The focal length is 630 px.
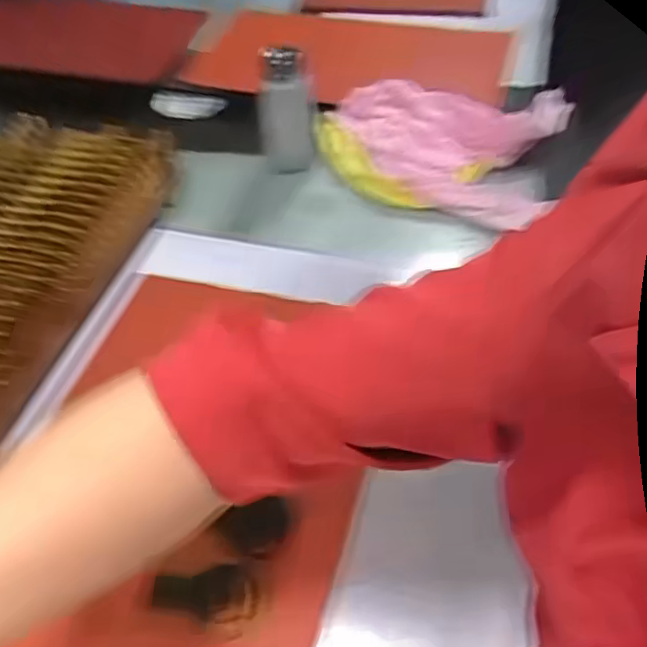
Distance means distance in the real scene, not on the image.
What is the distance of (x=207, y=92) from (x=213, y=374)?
605 mm

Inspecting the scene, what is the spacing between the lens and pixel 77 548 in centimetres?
25.7

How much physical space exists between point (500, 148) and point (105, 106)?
52.7 cm

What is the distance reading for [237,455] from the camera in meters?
0.290

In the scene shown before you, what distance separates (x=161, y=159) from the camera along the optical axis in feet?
2.062

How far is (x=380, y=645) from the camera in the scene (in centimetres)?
38.8

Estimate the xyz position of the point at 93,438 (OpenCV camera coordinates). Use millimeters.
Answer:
(-96, 48, 262)

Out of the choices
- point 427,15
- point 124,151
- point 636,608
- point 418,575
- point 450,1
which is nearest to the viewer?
point 636,608

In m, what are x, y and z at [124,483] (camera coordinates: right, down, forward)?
(-0.084, 0.068, 0.266)

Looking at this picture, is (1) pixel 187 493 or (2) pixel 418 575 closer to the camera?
(1) pixel 187 493

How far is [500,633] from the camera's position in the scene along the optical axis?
1.280ft

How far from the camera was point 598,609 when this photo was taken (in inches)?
10.42

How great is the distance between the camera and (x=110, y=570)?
267mm

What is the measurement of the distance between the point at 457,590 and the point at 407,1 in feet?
3.900

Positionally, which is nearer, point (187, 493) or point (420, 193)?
point (187, 493)

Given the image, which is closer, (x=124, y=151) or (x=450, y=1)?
(x=124, y=151)

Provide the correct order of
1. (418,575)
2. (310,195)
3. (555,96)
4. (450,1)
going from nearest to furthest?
(418,575)
(310,195)
(555,96)
(450,1)

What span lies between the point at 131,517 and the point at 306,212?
433mm

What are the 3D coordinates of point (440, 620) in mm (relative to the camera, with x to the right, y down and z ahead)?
(74, 187, 395)

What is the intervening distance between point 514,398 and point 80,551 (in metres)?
0.192

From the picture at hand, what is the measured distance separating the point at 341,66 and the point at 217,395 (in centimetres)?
80.6

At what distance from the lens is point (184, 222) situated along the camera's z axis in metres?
0.661

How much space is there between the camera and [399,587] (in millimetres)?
407
